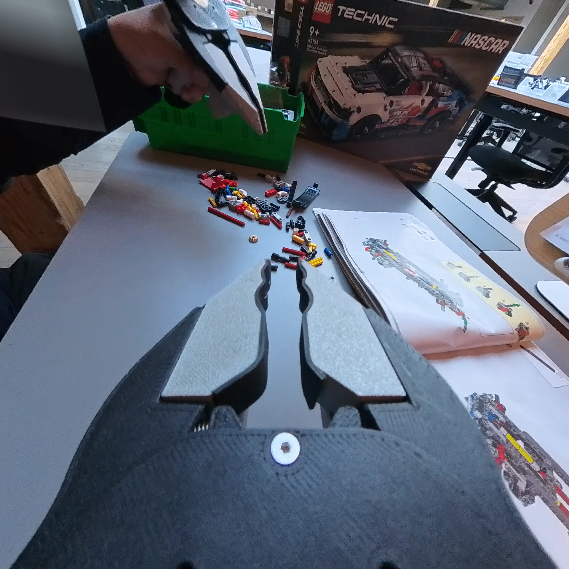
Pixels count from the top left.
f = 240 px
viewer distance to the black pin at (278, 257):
30 cm
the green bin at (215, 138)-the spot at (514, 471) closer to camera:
The spot at (514, 471)
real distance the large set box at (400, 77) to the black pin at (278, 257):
51 cm
